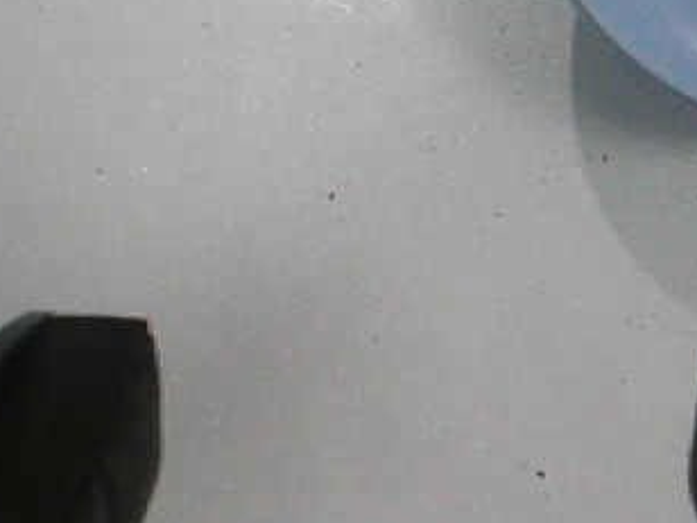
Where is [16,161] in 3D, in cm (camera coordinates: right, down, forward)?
(-8.7, -2.7, 30.2)

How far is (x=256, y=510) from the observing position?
10.92 inches

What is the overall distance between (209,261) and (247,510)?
2.44 inches

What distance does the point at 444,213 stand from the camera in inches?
11.22

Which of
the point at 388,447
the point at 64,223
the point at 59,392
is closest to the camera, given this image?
the point at 59,392

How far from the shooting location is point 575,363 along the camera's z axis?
27.4 cm

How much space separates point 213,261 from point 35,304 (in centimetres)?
4.6

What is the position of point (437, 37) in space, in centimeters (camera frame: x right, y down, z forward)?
(2.4, -6.0, 29.4)

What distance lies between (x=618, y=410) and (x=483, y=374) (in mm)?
34

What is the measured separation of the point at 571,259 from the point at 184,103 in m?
0.111

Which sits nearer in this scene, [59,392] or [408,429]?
[59,392]

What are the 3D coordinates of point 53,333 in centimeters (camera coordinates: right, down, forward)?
(-2.8, 0.7, 11.1)

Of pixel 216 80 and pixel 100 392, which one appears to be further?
pixel 216 80

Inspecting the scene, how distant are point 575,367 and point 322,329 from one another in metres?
0.064

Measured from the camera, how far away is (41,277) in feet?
0.968

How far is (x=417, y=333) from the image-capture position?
0.918 feet

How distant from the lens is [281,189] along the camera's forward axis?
29.2 cm

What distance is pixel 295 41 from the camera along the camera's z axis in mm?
299

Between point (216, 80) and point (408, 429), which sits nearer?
point (408, 429)

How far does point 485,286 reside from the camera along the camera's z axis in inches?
11.03

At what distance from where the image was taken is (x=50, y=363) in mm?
107

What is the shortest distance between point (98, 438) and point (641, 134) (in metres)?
0.214

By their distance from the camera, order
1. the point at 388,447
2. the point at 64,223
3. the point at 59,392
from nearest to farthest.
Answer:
the point at 59,392
the point at 388,447
the point at 64,223
